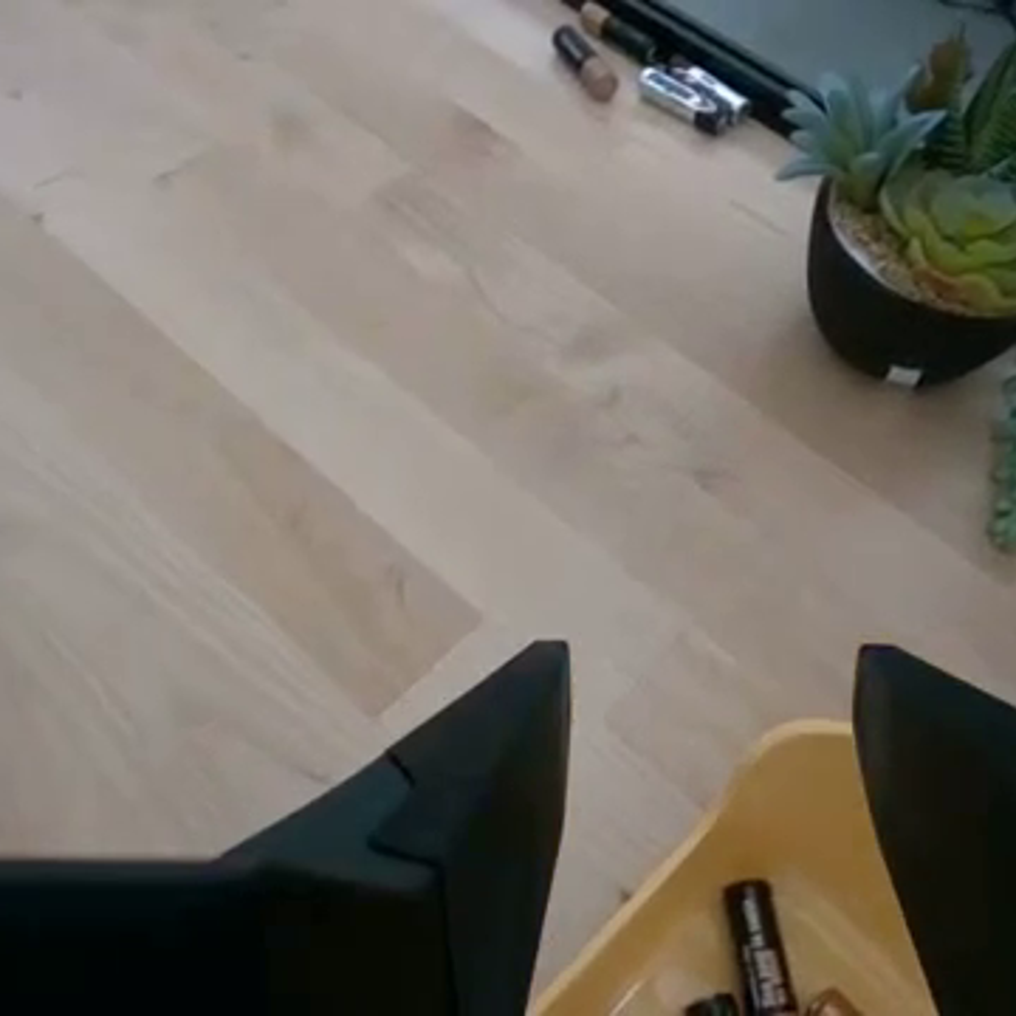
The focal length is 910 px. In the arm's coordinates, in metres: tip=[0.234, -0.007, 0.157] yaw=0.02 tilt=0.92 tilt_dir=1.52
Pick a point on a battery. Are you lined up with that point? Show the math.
Battery: pixel (760, 958)
Where the gripper would land if lowered straight down: (610, 907)
Error right in the picture: about 0.040 m
Error up in the picture: about -0.014 m
Picture right, in the arm's axes = (cos(yaw), sin(yaw)) = (cos(0.02), sin(0.02)) = (1.000, 0.020)
Picture up, in the arm's axes = (-sin(yaw), cos(yaw)) = (-0.020, 1.000)
Move = error right * picture right + error up * picture up = 0.040 * (1.000, 0.020) + (-0.014) * (-0.020, 1.000) = (0.040, -0.013) m
Goal = tip + move = (0.234, -0.007) + (0.040, -0.013) = (0.274, -0.020) m
Distance to move = sqrt(0.040^2 + (-0.013)^2) = 0.042 m
Lined up (within 0.02 m)? 0.042 >= 0.02, so no
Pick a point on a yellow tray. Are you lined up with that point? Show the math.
Yellow tray: pixel (785, 833)
Where the gripper would land if lowered straight down: (610, 907)
Error right in the picture: about 0.046 m
Error up in the picture: about 0.016 m
Picture right, in the arm's axes = (cos(yaw), sin(yaw)) = (cos(0.02), sin(0.02)) = (1.000, 0.020)
Picture up, in the arm's axes = (-sin(yaw), cos(yaw)) = (-0.020, 1.000)
Move = error right * picture right + error up * picture up = 0.046 * (1.000, 0.020) + 0.016 * (-0.020, 1.000) = (0.046, 0.017) m
Goal = tip + move = (0.234, -0.007) + (0.046, 0.017) = (0.280, 0.010) m
Distance to move = sqrt(0.046^2 + 0.017^2) = 0.049 m
Lined up (within 0.02 m)? 0.049 >= 0.02, so no
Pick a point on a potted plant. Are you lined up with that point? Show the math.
Potted plant: pixel (955, 258)
Where the gripper would land if lowered straight down: (610, 907)
Error right in the picture: about 0.112 m
Error up in the picture: about 0.199 m
Picture right, in the arm's axes = (cos(yaw), sin(yaw)) = (cos(0.02), sin(0.02)) = (1.000, 0.020)
Picture up, in the arm's axes = (-sin(yaw), cos(yaw)) = (-0.020, 1.000)
Move = error right * picture right + error up * picture up = 0.112 * (1.000, 0.020) + 0.199 * (-0.020, 1.000) = (0.108, 0.201) m
Goal = tip + move = (0.234, -0.007) + (0.108, 0.201) = (0.342, 0.194) m
Distance to move = sqrt(0.108^2 + 0.201^2) = 0.228 m
Lined up (within 0.02 m)? 0.228 >= 0.02, so no
